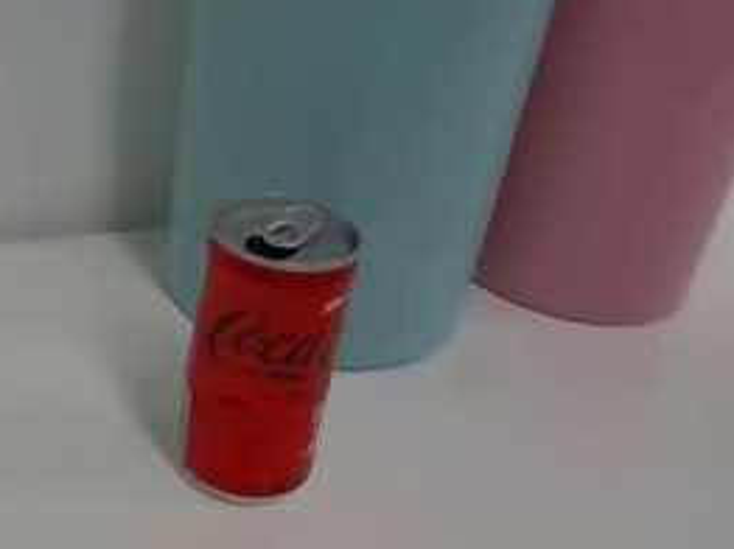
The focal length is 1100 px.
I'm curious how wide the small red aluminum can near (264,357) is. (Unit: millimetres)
It's about 51 mm across.
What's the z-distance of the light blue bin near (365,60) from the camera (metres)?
Close to 0.423 m.
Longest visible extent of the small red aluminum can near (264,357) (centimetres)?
I'd guess 10.9 cm.
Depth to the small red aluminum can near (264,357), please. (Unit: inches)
Roughly 14.7 in from the viewpoint.
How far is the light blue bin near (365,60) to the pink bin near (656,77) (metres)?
About 0.166 m.
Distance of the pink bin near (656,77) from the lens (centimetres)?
That's 51.6 cm.
